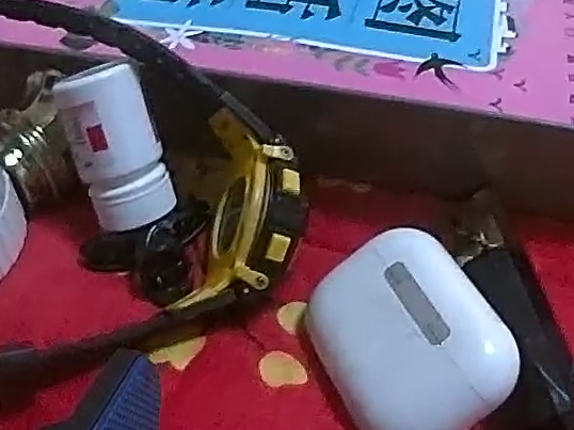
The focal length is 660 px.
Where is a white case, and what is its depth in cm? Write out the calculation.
Position in the image: (420, 355)
Edges: (340, 392), (479, 293)
Span in pixels = sqrt((479 - 340)^2 + (392 - 293)^2) = 171 px
Actual span ≈ 4.2 cm
Depth = focal length * actual span / span in pixels = 660 * 4.2 / 171 = 16.2 cm
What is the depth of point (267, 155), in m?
0.179
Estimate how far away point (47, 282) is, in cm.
17.9
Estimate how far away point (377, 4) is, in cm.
27.0
